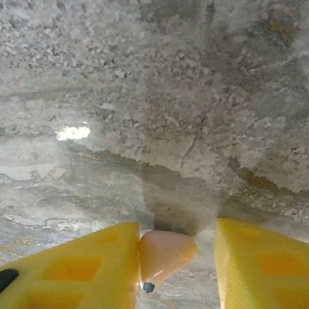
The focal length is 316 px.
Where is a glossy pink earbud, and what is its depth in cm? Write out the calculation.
Location: (165, 256)
Edge pixels: (140, 269), (183, 234)
Span in the image = √((183 - 140)² + (269 - 234)²) = 55 px
True span ≈ 1.6 cm
Distance from the camera = focal length × true span / span in the image = 316 × 1.6 / 55 = 9.2 cm
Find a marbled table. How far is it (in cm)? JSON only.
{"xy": [157, 43], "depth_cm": 6.5}
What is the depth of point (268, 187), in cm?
8.3
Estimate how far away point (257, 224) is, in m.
0.09
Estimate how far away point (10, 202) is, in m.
0.10
